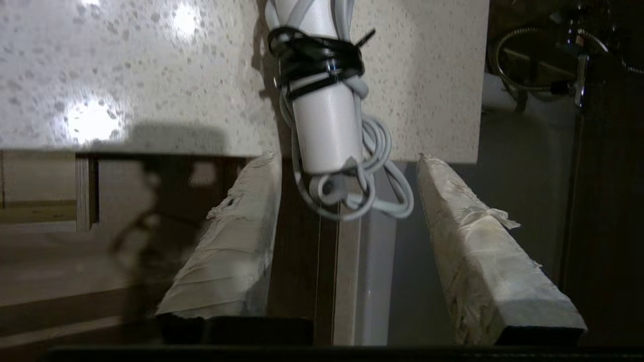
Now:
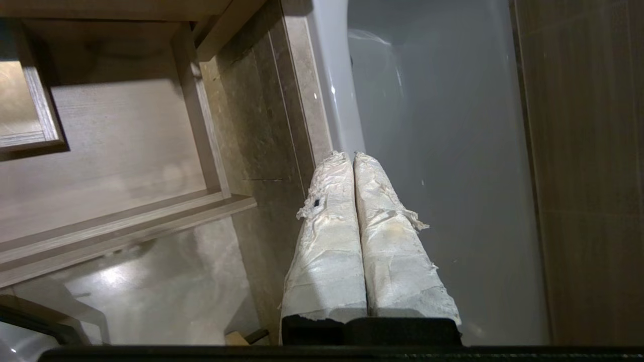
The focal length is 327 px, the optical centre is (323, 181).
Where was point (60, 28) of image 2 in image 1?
hidden
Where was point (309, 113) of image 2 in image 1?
[340, 264]
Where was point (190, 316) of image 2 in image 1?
out of view
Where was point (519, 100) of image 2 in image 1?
[561, 250]
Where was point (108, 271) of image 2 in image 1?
hidden
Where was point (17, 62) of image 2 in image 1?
hidden
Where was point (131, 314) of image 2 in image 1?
out of view
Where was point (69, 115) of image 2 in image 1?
[108, 187]
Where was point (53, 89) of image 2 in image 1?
[101, 161]
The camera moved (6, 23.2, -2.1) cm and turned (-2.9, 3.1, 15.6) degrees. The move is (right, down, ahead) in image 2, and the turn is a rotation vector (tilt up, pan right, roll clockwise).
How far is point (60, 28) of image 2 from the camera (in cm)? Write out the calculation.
In image 1: hidden, so can't triangulate
Depth by eye: about 58.5 cm
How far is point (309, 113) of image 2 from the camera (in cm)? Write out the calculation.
In image 1: (340, 264)
Lens distortion: small
Corrected for the turn = (340, 264) rotated by (2.9, -3.1, -15.6) degrees = (342, 241)
Shift in y = 241 - 113 = 128 px
Pixels from centre = 241 - 181 = 60 px
Depth = (focal length * move down - pixels from centre * move ahead) / shift = (327 * 23.2 - 60 * (-2.1)) / 128 = (7586.4 - (-126)) / 128 = 7712.4 / 128 = 60.3 cm
